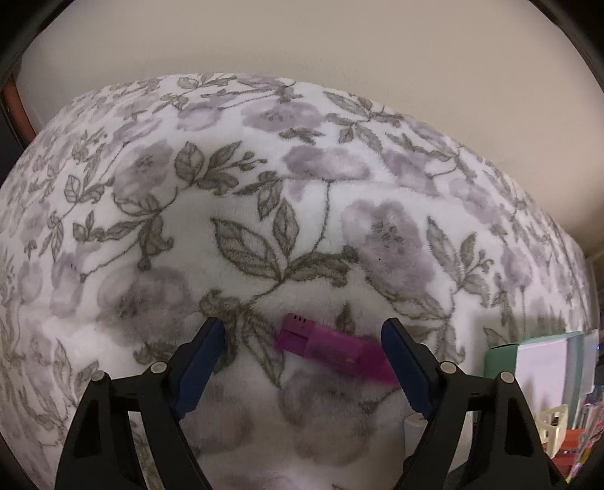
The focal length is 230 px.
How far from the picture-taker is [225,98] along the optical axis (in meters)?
0.198

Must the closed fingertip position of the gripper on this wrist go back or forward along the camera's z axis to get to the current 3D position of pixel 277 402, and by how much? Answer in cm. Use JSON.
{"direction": "back", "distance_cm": 2.7}

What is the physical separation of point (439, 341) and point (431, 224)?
87 millimetres

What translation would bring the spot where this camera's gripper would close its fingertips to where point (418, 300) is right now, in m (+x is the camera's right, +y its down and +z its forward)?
(0.075, -0.009, 0.002)

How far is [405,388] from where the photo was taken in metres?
0.078

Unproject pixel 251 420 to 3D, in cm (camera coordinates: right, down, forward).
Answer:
(-2.6, 8.4, 9.8)

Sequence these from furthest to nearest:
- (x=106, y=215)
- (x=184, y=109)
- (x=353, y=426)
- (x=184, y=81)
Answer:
(x=184, y=81) > (x=184, y=109) > (x=106, y=215) > (x=353, y=426)

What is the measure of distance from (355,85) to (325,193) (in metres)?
0.179

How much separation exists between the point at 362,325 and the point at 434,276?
0.064m

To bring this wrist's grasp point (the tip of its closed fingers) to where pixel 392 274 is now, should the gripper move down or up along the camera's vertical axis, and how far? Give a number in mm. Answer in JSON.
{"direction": "up", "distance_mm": 25}

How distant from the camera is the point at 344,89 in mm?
223

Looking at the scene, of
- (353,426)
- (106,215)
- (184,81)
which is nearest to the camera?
(353,426)

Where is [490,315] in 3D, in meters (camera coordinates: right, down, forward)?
(0.148, 0.044, 0.134)

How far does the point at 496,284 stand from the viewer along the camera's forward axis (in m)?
0.145

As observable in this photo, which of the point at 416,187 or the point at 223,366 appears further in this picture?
the point at 416,187

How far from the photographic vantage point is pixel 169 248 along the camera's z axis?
12.9 cm

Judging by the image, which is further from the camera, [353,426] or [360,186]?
[360,186]

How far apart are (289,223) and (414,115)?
225mm

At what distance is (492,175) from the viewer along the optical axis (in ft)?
0.669

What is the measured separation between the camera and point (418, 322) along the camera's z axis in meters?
0.127

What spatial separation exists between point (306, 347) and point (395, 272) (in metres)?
0.073

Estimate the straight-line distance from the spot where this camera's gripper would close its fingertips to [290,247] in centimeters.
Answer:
4.3

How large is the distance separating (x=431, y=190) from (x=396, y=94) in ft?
0.459

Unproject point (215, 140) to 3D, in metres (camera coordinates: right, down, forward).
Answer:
(-0.073, -0.101, 0.169)

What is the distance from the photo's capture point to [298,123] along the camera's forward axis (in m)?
0.186

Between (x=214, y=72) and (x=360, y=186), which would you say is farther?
(x=214, y=72)

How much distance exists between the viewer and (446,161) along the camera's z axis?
0.193 m
